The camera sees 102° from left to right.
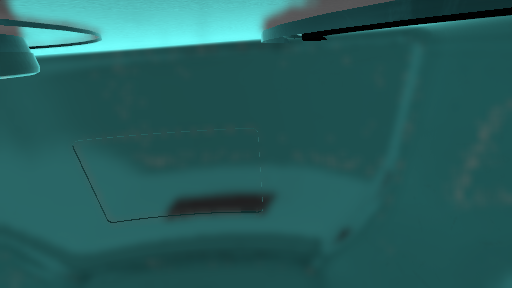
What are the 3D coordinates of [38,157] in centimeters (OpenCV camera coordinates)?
(-20.5, 1.3, 19.5)

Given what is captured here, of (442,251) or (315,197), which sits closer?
(442,251)

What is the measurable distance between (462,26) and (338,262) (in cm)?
21.7

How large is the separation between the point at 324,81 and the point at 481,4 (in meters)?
0.132

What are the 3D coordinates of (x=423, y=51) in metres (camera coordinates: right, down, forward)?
(0.108, -0.060, 0.134)

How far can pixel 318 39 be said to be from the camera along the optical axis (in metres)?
0.145

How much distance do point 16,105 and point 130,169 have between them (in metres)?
0.102

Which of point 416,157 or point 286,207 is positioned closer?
point 416,157

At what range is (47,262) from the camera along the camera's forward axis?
0.765 feet

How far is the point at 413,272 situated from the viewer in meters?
0.147

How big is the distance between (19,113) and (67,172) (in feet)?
0.208

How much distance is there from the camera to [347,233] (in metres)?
0.215

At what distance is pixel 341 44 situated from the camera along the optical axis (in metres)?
0.152

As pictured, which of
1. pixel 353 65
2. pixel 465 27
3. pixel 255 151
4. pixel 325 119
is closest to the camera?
pixel 465 27

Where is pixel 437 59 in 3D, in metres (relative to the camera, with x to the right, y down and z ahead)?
(0.111, -0.052, 0.126)

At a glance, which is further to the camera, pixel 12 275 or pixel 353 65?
pixel 12 275

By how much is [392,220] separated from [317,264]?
11.2 centimetres

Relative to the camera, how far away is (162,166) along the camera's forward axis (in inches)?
8.47

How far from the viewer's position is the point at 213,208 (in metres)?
0.239

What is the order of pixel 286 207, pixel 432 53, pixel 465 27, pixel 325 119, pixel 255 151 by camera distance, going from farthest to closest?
1. pixel 286 207
2. pixel 255 151
3. pixel 325 119
4. pixel 432 53
5. pixel 465 27

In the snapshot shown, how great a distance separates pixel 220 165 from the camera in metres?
0.215

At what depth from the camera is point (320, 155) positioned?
19.4cm

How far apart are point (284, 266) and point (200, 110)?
0.209 m
